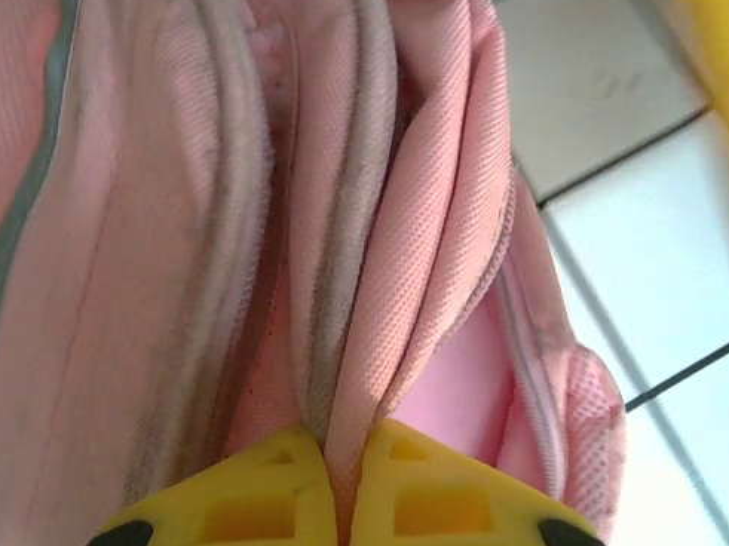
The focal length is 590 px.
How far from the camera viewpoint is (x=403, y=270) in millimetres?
91

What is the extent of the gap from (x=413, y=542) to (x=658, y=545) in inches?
10.33

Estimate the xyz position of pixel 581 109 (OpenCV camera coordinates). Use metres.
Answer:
(0.103, -0.079, 0.284)

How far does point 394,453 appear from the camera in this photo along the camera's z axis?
0.08 m

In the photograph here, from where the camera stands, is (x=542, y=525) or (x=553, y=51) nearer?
(x=542, y=525)

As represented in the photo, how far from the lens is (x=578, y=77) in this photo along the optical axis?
0.28m

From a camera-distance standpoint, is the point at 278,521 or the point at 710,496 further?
the point at 710,496

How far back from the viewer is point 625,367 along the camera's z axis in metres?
0.28

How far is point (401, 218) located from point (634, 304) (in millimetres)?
222

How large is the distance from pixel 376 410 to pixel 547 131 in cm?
22.9

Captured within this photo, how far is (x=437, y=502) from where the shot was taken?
73 millimetres

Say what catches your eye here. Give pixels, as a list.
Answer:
- backpack [147, 212]

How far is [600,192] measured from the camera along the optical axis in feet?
0.93

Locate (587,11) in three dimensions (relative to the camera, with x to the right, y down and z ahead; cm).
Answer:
(10.9, -12.8, 28.8)

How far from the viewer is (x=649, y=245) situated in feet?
0.93

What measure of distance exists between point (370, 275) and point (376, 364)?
0.045 feet

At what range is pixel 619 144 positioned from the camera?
0.28 metres
